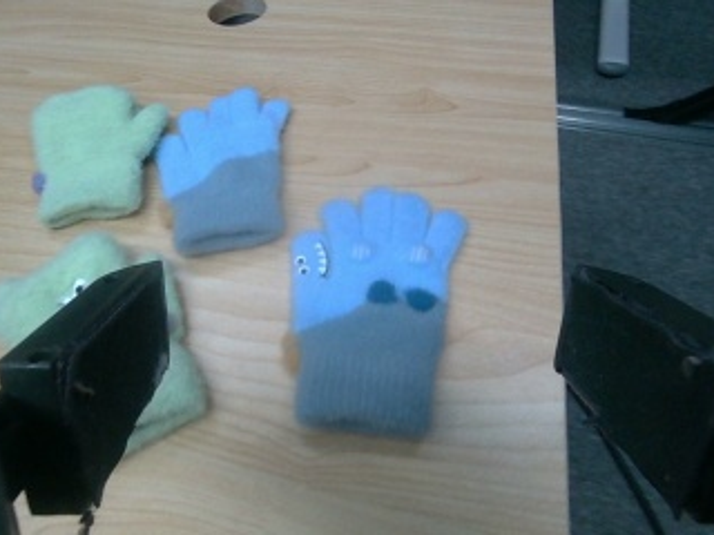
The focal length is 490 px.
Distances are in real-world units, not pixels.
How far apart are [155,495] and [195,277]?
0.105m

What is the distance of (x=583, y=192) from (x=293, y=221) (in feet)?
3.185

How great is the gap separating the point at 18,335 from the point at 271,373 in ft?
0.376

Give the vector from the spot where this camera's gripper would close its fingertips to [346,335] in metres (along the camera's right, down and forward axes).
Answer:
(-0.003, 0.023, 0.101)

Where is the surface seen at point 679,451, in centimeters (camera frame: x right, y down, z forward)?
(4.3, 2.5, 6.8)

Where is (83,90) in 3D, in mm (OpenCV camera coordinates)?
(-179, -116, 301)

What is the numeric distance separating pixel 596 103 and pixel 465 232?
117.5 centimetres

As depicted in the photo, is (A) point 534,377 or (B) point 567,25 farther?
(B) point 567,25

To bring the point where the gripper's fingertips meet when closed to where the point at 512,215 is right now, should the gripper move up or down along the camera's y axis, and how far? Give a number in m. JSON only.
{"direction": "up", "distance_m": 0.035}

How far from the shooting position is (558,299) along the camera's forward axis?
0.786 ft

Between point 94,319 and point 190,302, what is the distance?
6.96 inches

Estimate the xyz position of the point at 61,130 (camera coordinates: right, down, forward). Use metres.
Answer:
(-0.184, -0.085, 0.285)

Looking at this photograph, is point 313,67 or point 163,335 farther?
point 313,67

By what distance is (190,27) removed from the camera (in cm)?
38.6

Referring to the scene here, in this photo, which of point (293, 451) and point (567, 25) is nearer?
point (293, 451)

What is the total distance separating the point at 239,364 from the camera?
0.221 metres

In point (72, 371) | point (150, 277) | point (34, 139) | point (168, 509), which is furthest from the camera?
point (34, 139)

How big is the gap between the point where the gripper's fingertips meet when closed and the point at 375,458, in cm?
11.2

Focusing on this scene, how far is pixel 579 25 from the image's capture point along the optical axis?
143.8 centimetres

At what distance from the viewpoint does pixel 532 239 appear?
10.23 inches

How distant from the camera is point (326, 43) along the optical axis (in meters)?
0.367

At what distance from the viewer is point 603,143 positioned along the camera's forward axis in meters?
1.162

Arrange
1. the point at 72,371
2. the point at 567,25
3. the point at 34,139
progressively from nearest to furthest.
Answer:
the point at 72,371, the point at 34,139, the point at 567,25

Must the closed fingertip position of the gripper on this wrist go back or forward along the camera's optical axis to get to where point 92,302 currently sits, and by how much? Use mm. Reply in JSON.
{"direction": "back", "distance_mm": 38}

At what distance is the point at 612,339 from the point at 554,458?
0.458 ft

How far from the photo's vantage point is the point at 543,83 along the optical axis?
332 millimetres

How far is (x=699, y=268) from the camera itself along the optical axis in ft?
3.194
